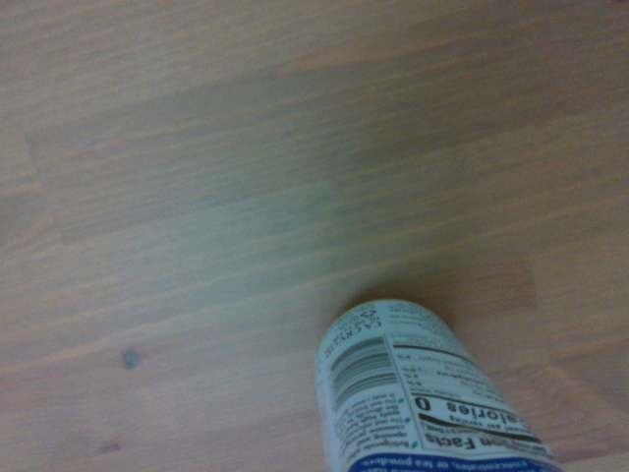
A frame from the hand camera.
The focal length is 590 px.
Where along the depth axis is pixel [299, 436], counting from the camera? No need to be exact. 0.27 m or so.
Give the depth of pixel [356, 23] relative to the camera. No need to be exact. Depth: 0.23 m.
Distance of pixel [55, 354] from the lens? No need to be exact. About 0.27 m from the camera.
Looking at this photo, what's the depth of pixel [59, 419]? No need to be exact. It's about 0.27 m away.
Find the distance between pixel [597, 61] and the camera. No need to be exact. Pixel [597, 61] sits about 0.23 m away.
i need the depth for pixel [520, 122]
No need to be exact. Roughly 0.24 m from the viewpoint.
